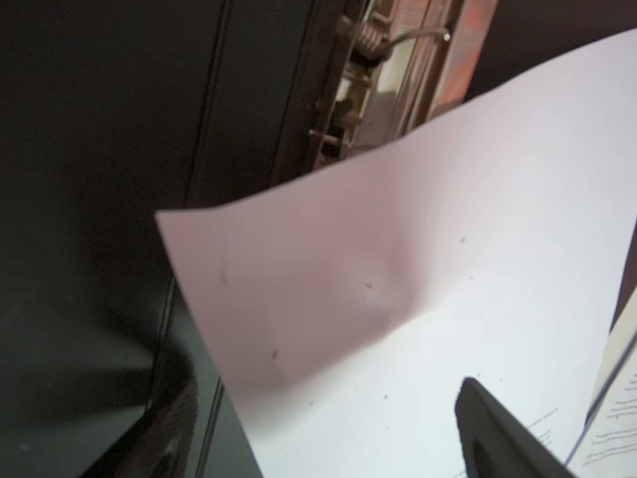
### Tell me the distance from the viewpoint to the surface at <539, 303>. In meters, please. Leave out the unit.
0.155

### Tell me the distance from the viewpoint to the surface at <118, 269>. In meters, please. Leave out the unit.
0.081

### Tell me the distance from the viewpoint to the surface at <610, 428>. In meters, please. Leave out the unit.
0.265

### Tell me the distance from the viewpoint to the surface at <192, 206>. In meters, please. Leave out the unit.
0.082

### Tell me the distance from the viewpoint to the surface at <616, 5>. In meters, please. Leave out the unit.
0.108

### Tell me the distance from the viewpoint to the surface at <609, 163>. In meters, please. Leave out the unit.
0.137

